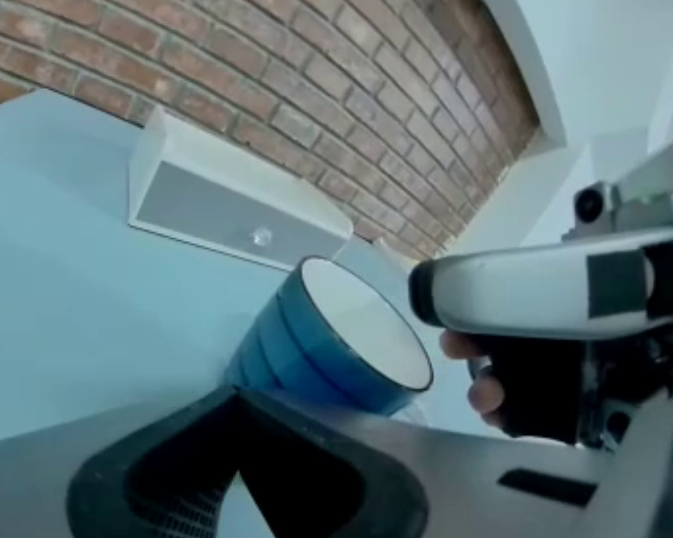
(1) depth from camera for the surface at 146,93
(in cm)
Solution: 37.4
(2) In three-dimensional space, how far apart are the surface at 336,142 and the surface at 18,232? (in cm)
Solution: 61.4
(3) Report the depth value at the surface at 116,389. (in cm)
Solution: 10.8
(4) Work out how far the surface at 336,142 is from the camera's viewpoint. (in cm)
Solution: 63.1
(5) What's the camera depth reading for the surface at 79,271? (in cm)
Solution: 13.2
